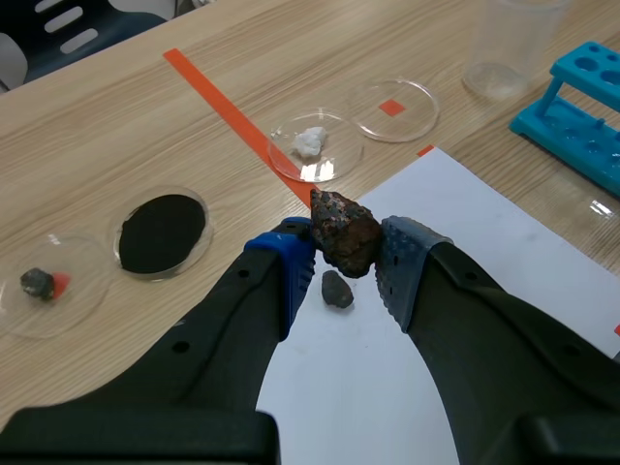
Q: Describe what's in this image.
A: A two-jaw gripper holds a rough stone above a sheet on a wooden table, with shallow round dishes, more small lumps, a plastic cup and a rack around it.
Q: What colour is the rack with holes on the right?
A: Blue-turquoise
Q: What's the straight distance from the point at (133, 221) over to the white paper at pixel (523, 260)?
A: approx. 32.4 centimetres
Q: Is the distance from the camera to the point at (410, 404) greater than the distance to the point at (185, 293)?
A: no
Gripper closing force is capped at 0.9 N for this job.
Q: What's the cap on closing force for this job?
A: The closing force is capped at 0.9 N.
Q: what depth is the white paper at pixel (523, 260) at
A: approx. 29.4 centimetres
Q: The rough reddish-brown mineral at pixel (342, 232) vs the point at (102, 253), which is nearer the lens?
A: the rough reddish-brown mineral at pixel (342, 232)
